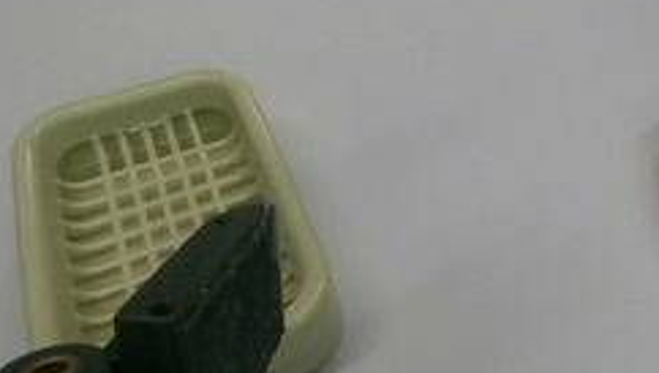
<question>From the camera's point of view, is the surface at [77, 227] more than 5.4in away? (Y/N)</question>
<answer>Y.</answer>
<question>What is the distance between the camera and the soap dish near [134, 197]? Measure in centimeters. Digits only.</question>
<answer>22.3</answer>
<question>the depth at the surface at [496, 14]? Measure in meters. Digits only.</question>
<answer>0.302</answer>
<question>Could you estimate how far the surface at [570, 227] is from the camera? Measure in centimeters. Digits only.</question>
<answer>21.8</answer>
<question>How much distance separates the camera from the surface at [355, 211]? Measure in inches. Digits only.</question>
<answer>9.1</answer>
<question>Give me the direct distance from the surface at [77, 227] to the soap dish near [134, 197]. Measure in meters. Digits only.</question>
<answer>0.021</answer>
